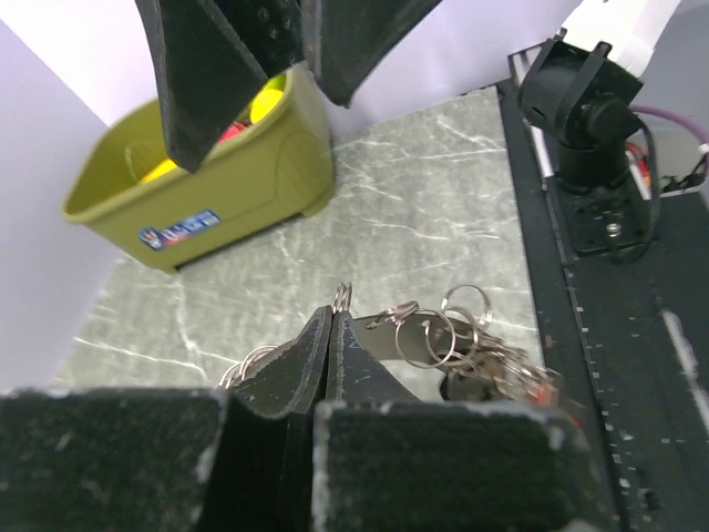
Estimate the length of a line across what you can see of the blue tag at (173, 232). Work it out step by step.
Actual span ≈ 11.6 cm
Opposite edges: (144, 241), (220, 219)
Apparent span = sqrt((220 - 144)^2 + (241 - 219)^2) = 79 px
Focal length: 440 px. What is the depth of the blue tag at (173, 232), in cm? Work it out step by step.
Depth = focal length * actual span / apparent span = 440 * 11.6 / 79 = 64.6 cm
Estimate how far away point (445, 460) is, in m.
0.031
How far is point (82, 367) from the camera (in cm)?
65.5
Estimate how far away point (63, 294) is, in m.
0.711
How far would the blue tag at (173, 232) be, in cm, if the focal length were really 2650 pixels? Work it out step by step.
Depth = focal length * actual span / apparent span = 2650 * 11.6 / 79 = 389.1 cm
